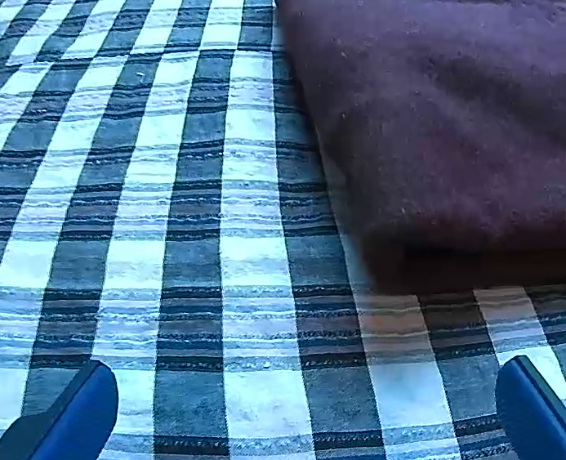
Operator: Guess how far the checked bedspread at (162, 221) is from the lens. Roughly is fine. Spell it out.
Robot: nineteen centimetres
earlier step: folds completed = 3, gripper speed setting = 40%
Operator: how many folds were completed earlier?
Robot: 3 folds
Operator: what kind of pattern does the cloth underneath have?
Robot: checks with thin stripes
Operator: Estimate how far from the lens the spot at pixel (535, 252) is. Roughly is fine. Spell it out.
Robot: seventeen centimetres
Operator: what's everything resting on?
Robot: it's all on a spread-out woven cloth, maybe a bedspread.
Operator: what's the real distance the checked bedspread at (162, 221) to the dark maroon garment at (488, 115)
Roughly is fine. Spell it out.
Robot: thirteen centimetres
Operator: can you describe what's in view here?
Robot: a dark maroon piece of folded fabric lies at the upper right on a checked cloth in black, grey and white. two blue gripper fingertips poke in at the bottom left and bottom right corners. nothing is being held between them.
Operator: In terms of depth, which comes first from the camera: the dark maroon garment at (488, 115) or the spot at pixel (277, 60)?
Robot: the dark maroon garment at (488, 115)
